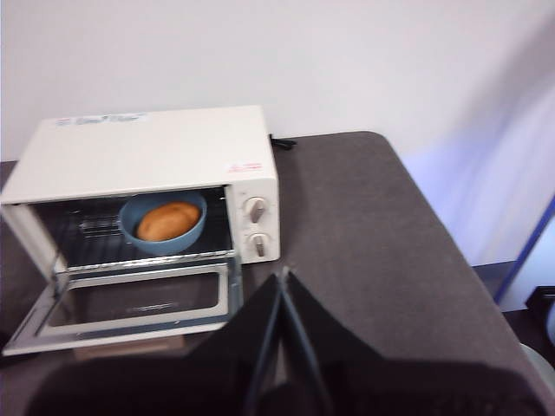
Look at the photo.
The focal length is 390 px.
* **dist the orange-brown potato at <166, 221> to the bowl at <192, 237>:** 4.5 centimetres
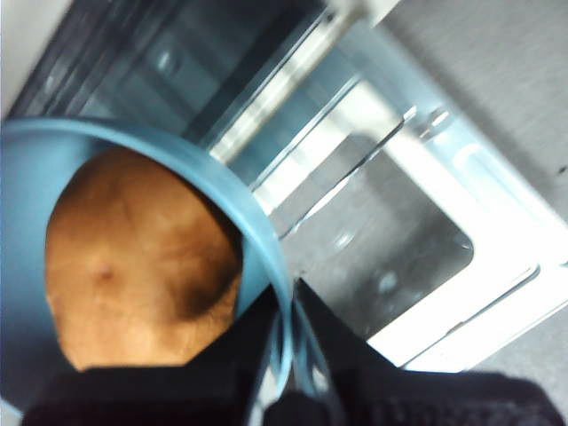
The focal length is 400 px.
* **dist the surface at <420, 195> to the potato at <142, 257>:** 17.5 centimetres
